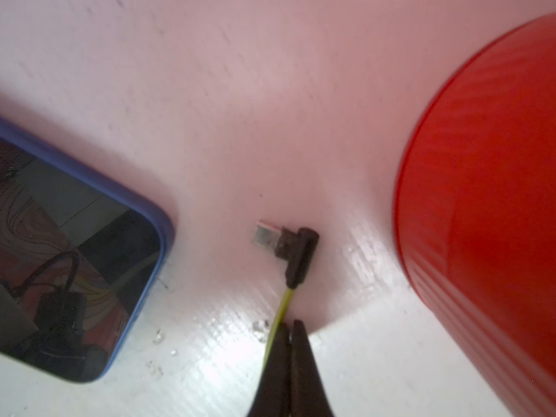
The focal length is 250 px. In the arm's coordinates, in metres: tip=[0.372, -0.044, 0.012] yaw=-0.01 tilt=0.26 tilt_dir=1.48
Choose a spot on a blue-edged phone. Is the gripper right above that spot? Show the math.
Blue-edged phone: pixel (56, 243)
Spot straight below the gripper: (294, 326)
Error right in the picture ≈ -0.080 m
Error up in the picture ≈ 0.035 m
Picture right, in the arm's axes = (cos(yaw), sin(yaw)) = (cos(-0.01), sin(-0.01)) = (1.000, -0.010)
Picture up, in the arm's axes = (-sin(yaw), cos(yaw)) = (0.010, 1.000)
Move = error right × picture right + error up × picture up = -0.080 × (1.000, -0.010) + 0.035 × (0.010, 1.000) = (-0.080, 0.036) m
Target = tip + move = (0.372, -0.044) + (-0.080, 0.036) = (0.292, -0.008) m
Distance to move = √((-0.080)² + 0.036²) = 0.088 m
Lined up (within 0.02 m)? 0.088 ≥ 0.02, so no
